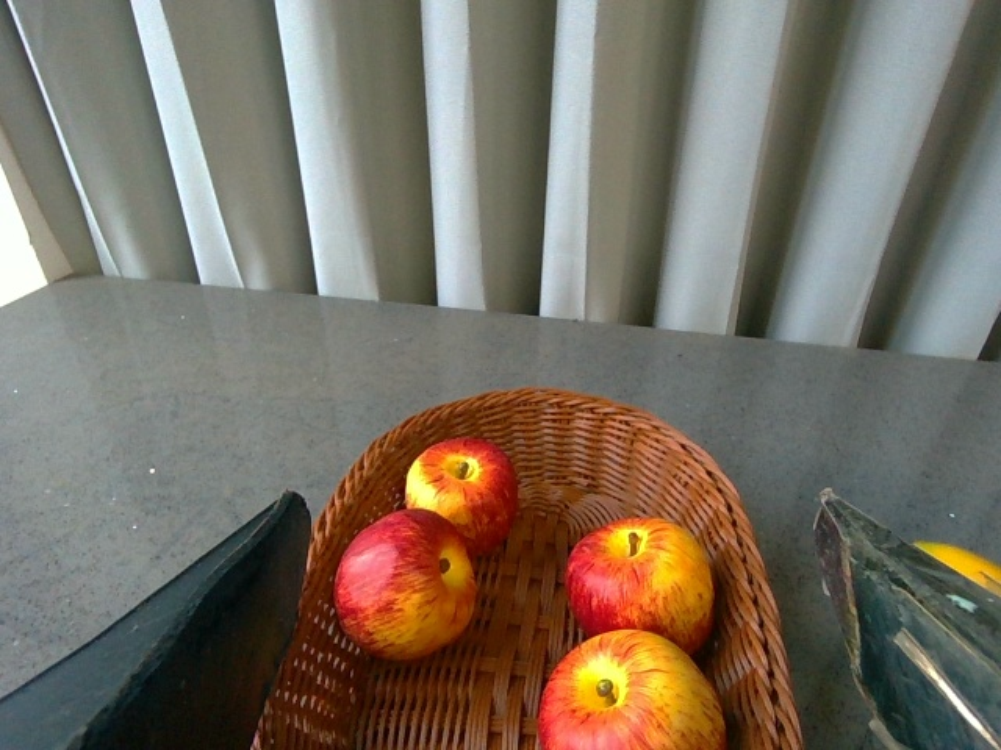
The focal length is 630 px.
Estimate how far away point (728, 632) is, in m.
0.298
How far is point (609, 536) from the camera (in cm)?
32.5
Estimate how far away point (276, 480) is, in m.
0.478
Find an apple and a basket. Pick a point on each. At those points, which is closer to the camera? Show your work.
Apple: pixel (404, 585), depth: about 29.0 cm
Basket: pixel (596, 461), depth: about 44.4 cm
Compare the depths: 29.0 < 44.4
Closer: apple
